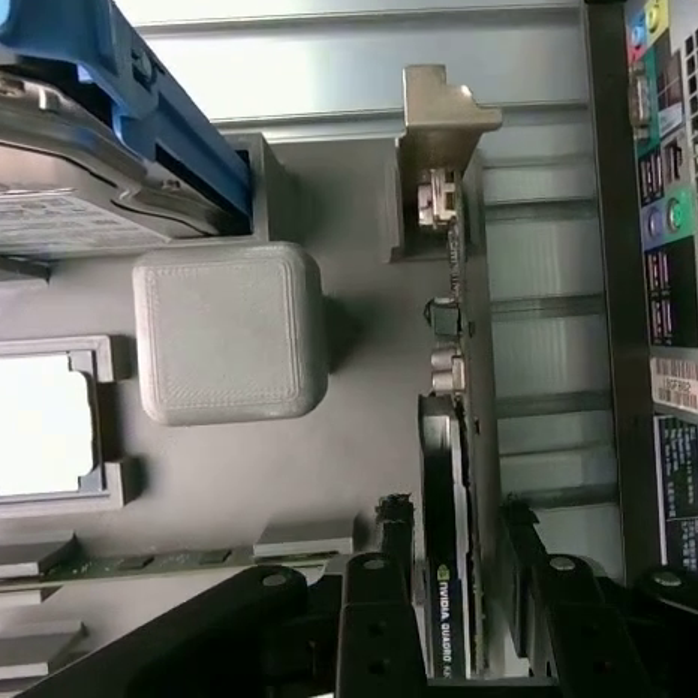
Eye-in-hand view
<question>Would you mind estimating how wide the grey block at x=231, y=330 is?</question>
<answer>1.2 inches</answer>
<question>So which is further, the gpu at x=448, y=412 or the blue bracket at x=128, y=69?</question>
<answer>I think the gpu.</answer>
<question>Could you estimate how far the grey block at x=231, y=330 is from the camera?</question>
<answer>Its depth is about 3.6 inches.</answer>
